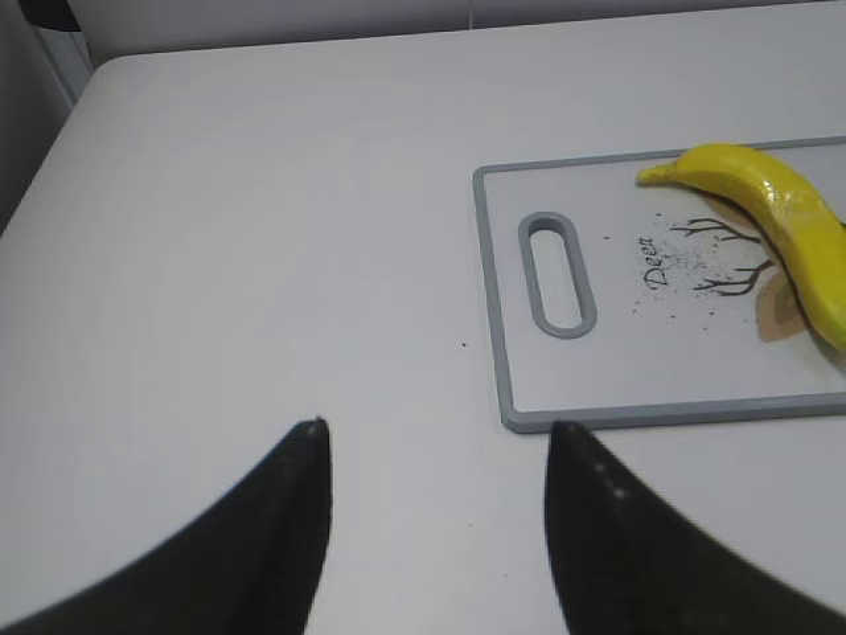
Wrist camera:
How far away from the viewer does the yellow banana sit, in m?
0.40
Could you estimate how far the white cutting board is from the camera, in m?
0.39
